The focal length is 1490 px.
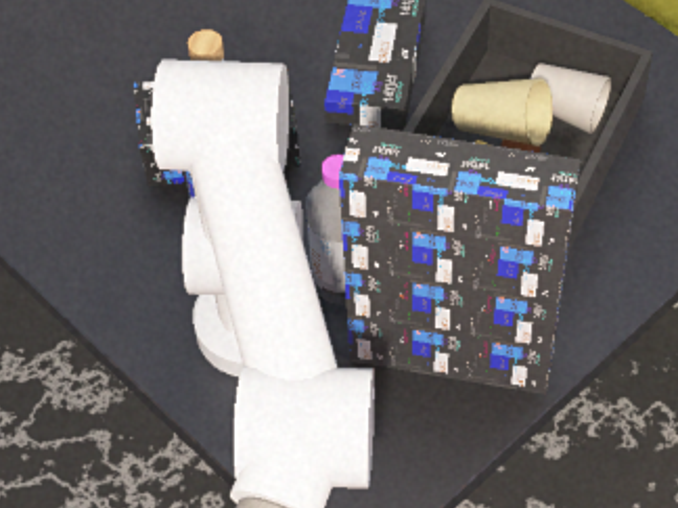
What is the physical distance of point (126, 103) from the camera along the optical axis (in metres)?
1.690

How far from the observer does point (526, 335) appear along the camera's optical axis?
1.369 m

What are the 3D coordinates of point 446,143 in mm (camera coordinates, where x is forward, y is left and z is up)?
(1256, -91, 94)

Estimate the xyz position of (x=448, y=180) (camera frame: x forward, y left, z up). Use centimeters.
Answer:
(123.1, -9.1, 6.1)

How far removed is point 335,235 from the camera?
1.423m

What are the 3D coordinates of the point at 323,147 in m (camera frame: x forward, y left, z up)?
(1.642, 0.017, 0.117)

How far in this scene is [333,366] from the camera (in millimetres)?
1151

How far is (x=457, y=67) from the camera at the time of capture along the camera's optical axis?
5.327ft

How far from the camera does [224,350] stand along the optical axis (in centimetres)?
145.0

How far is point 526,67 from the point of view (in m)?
1.698

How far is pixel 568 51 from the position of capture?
165.5cm

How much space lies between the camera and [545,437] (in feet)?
7.991
